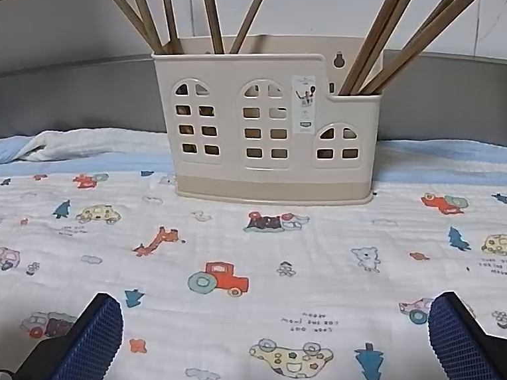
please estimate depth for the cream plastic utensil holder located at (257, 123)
34 cm
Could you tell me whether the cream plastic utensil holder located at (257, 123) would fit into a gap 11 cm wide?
no
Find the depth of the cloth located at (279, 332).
26 cm
